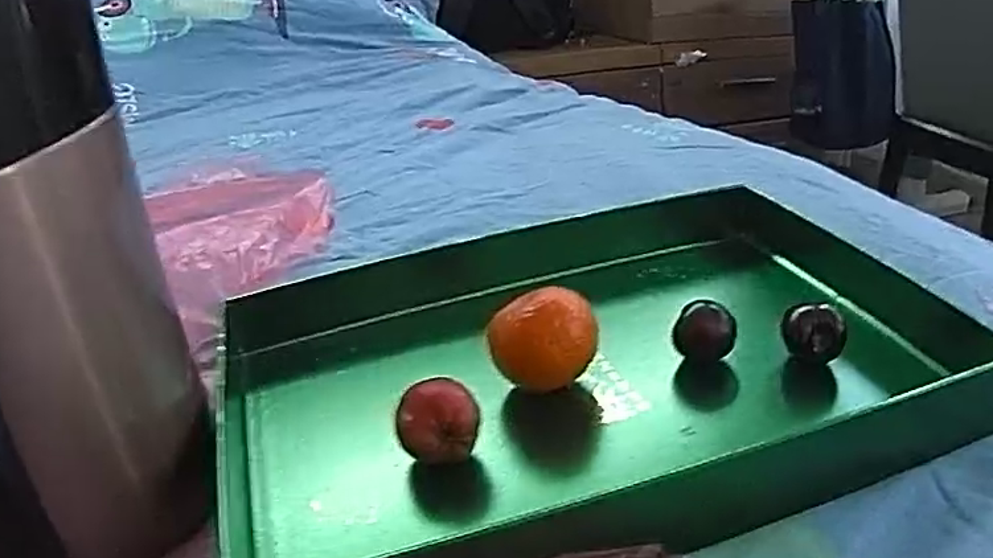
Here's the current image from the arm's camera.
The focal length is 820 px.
Would the red fruit located at (435, 415) make it through a 1 cm-wide passage? -> No.
2 cm of clearance, enough for the orange fruit located at (538, 339)? -> No.
Could you tell me how far apart the red fruit located at (435, 415) and the orange fruit located at (538, 339) really are in centimetres? -> Looks like 5.5 cm.
